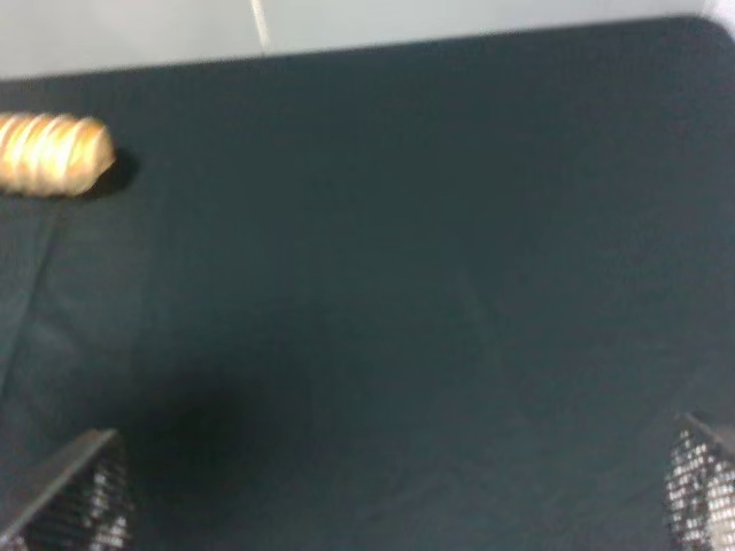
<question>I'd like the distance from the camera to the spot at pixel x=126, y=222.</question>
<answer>The distance from the camera to the spot at pixel x=126, y=222 comes out to 51.2 cm.</answer>
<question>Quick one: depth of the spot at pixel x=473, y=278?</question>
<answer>The estimated depth of the spot at pixel x=473, y=278 from the camera is 44.7 cm.</answer>
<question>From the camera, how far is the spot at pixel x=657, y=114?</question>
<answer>Looking through the camera, the spot at pixel x=657, y=114 is about 54.8 cm away.</answer>
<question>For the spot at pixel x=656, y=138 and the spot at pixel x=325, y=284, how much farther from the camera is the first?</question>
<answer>From the viewpoint, the spot at pixel x=656, y=138 is farther than the spot at pixel x=325, y=284 by approximately 7.3 cm.</answer>
